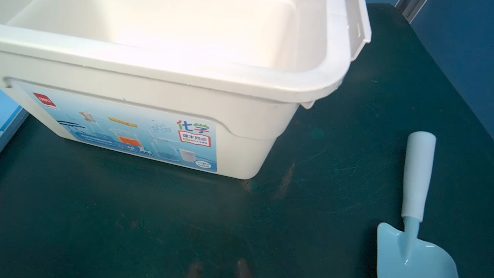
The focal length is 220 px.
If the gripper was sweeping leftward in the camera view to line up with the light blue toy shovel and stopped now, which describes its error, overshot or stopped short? overshot
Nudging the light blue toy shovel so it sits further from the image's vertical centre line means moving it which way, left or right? right
